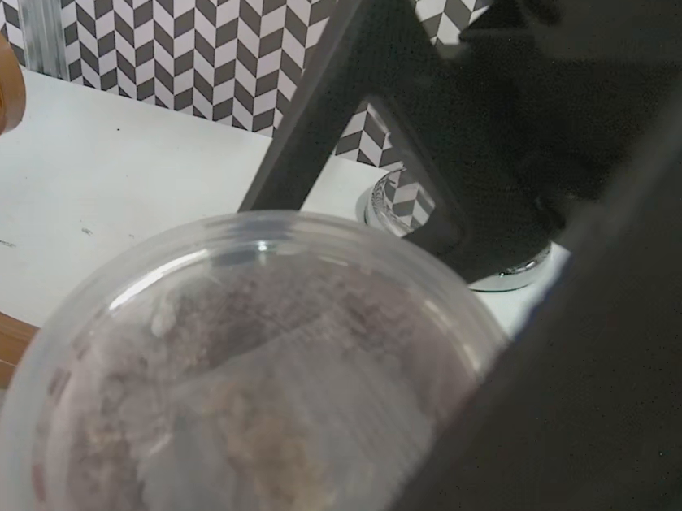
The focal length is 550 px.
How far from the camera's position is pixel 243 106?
57.0cm

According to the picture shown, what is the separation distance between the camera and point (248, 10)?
516 mm

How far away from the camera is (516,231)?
0.131 metres

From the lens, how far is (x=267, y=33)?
1.725ft

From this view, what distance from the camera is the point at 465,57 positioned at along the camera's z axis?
120mm

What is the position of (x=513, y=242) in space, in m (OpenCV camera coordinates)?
(0.037, -0.003, 0.131)

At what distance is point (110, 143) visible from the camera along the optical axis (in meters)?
0.462

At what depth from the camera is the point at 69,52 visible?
0.574 m

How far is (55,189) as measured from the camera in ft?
1.304

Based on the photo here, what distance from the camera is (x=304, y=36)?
521mm
